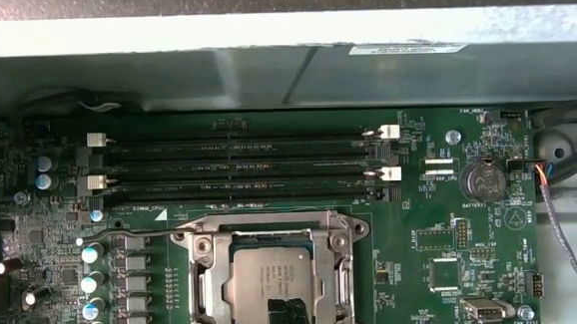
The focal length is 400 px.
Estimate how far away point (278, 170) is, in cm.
20.7
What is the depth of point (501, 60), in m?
0.120
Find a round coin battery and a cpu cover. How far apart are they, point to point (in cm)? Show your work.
Round coin battery: pixel (484, 179), depth ≈ 20.5 cm
Cpu cover: pixel (341, 278), depth ≈ 20.1 cm
Gap in the image plane ≈ 9.1 cm
Depth gap = 20.5 - 20.1 = 0.4 cm
Total distance = √(gap in the image plane² + depth gap²) = √(9.1² + 0.4²) = 9.1 cm
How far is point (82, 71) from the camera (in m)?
0.142
